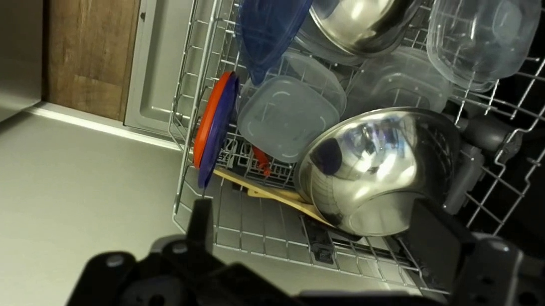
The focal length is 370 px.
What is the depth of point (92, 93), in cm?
117.8
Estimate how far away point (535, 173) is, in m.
0.57
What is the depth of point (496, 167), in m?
0.63
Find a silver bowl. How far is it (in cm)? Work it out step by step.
Location: (378, 169)
Endpoints: (320, 213), (448, 120)
Size in pixels = sqrt((448 - 320)**2 + (213 - 120)**2) = 158 px
Actual size ~ 25.9 cm
Distance = focal length * actual size / size in pixels = 370 * 25.9 / 158 = 60.7 cm
